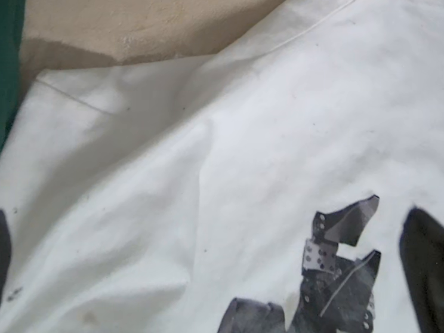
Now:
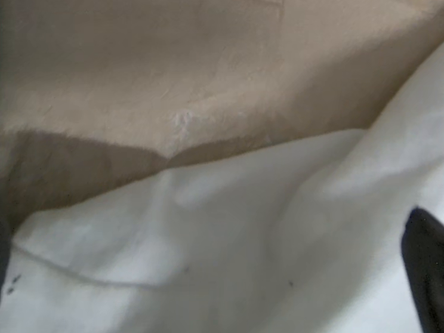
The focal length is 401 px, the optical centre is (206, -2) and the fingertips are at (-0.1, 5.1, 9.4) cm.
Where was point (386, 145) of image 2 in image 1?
[237, 47]
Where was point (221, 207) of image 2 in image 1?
[149, 86]
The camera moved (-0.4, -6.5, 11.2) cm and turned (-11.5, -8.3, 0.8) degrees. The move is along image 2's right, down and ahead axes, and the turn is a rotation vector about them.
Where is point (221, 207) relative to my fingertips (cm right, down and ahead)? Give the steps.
Same point in image 1: (149, 86)
Lens distortion: small
With the camera's turn undone = (149, 86) rotated by (11.5, 8.3, -0.8) degrees = (209, 4)
Parallax in y = 4 - 207 = -203 px
Pixels from centre = 4 - (-2) = 6 px
Depth = (focal length * move down - pixels from centre * move ahead) / parallax = (401 * (-6.5) - 6 * 11.2) / (-203) = (-2606.5 - 67.2) / (-203) = -2673.7 / (-203) = 13.2 cm
Right of the camera ~ 0.5 cm
Down from the camera ~ 6.5 cm
From the fingertips = (right, down, depth) - fingertips = (0.5, 6.5, 13.2) - (-0.1, 5.1, 9.4) = (0.6, 1.4, 3.8) cm
If I closed now, would that point be between the fingertips? no
